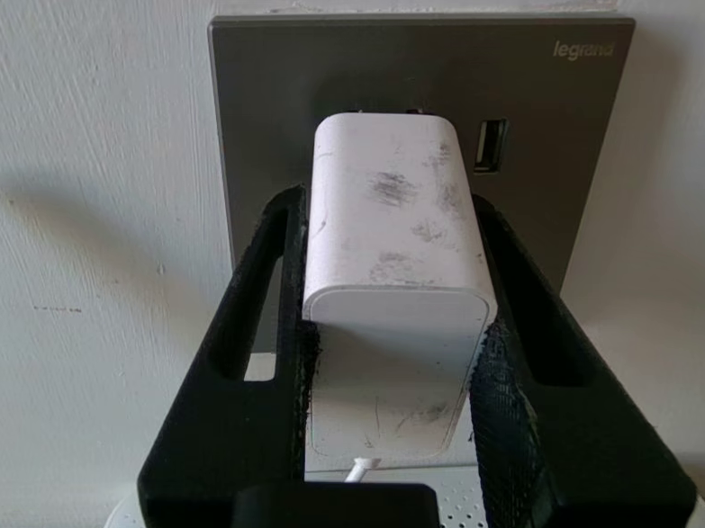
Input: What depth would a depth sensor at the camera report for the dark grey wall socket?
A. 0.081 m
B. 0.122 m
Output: B
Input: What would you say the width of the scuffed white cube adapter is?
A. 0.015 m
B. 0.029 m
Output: B
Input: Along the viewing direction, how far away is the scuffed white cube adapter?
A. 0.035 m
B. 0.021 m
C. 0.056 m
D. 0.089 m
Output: D
